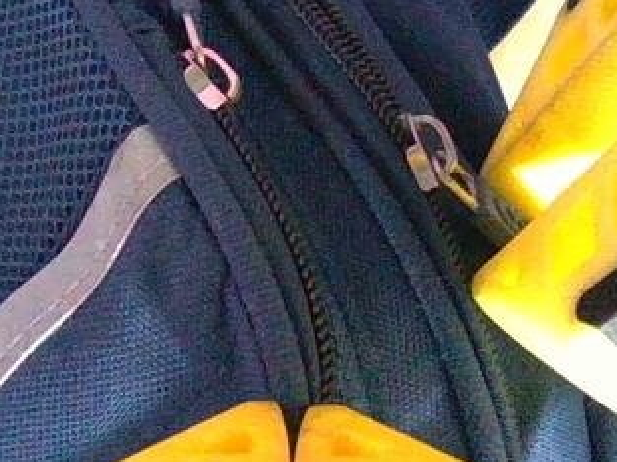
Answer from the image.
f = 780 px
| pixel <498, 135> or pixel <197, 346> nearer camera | Pixel <197, 346>. |
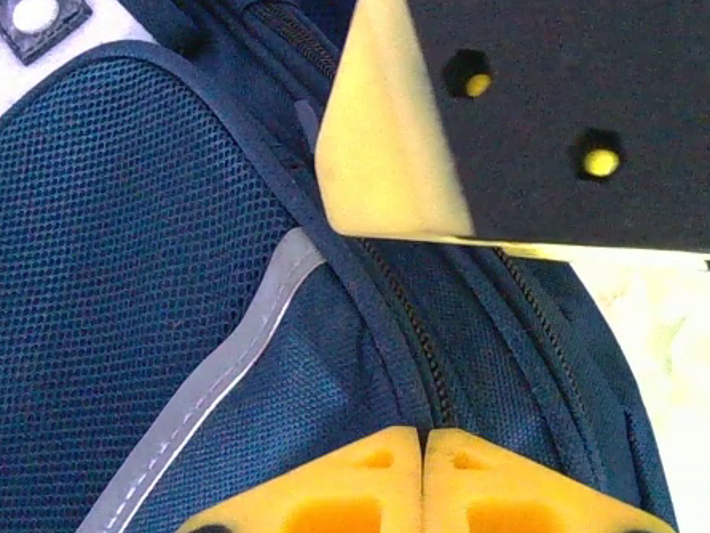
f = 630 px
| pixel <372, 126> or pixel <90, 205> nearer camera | Pixel <372, 126>. |
